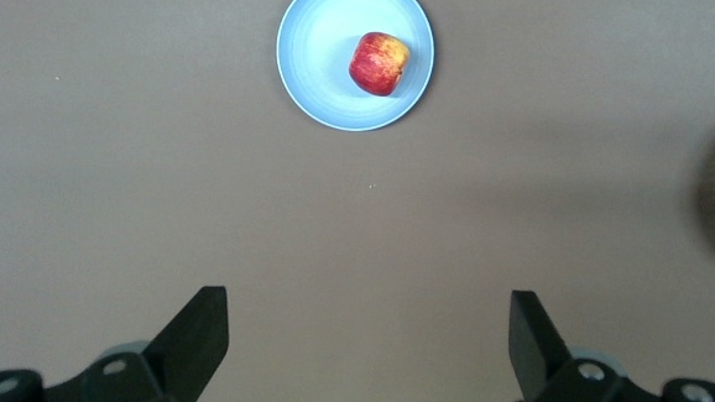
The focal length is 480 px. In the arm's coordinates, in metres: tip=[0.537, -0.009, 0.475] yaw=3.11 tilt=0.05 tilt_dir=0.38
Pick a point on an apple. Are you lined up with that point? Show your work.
Apple: at (380, 57)
Going straight down, the gripper lands at: (408, 144)
Gap right in the image: about -0.030 m
Gap up in the image: about 0.111 m
Image right, in the arm's axes = (cos(yaw), sin(yaw)) = (cos(3.11), sin(3.11)) = (-1.000, 0.032)
Image up, in the arm's axes = (-sin(yaw), cos(yaw)) = (-0.032, -1.000)
Move = gap right * image right + gap up * image up = -0.030 * (-1.000, 0.032) + 0.111 * (-0.032, -1.000) = (0.026, -0.112) m
New position = tip + move = (0.537, -0.009) + (0.026, -0.112) = (0.563, -0.121) m
Length of the move = sqrt(0.026^2 + (-0.112)^2) = 0.115 m
Lined up (within 0.02 m)? 0.115 >= 0.02, so no
